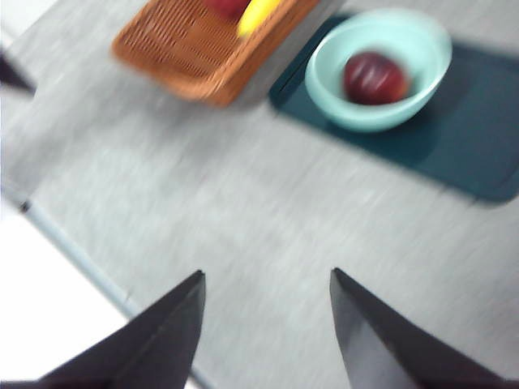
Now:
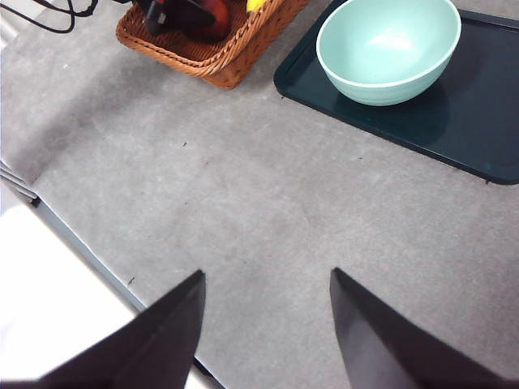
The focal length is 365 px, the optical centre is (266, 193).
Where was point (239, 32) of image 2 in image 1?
[235, 53]
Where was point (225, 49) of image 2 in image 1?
[220, 70]
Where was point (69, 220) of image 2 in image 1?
[66, 234]
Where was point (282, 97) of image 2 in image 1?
[275, 116]
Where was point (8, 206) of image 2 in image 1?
[3, 219]
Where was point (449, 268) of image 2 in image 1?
[437, 285]
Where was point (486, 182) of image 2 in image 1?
[473, 203]
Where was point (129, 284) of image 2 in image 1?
[129, 297]
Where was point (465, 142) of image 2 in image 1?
[451, 163]
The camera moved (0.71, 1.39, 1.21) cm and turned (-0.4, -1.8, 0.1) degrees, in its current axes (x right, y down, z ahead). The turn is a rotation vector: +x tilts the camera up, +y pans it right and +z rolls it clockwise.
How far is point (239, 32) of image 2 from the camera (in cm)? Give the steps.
Same point in image 1: (235, 53)
Lens distortion: small
Without the rotation = (235, 53) rotated by (0.4, 1.8, -0.1) degrees = (246, 50)
Shift in y = 50 − 32 = 18 px
Pixels from centre = 50 − 193 = -143 px
Depth = (focal length × move down − pixels from centre × move ahead) ÷ shift = (365 × 1.39 − (-143) × 1.21) ÷ 18 = (507.35 − (-173.03)) ÷ 18 = 680.38 ÷ 18 = 37.8 cm
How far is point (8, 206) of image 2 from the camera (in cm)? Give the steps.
Same point in image 1: (3, 219)
Lens distortion: small
Without the rotation = (3, 219) rotated by (0.4, 1.8, -0.1) degrees = (20, 216)
Shift in x = 20 − 8 = 12 px
Pixels from centre = 20 − 266 = -246 px
Depth = (focal length × move right − pixels from centre × move ahead) ÷ shift = (365 × 0.71 − (-246) × 1.21) ÷ 12 = (259.15 − (-297.66)) ÷ 12 = 556.81 ÷ 12 = 46.4 cm
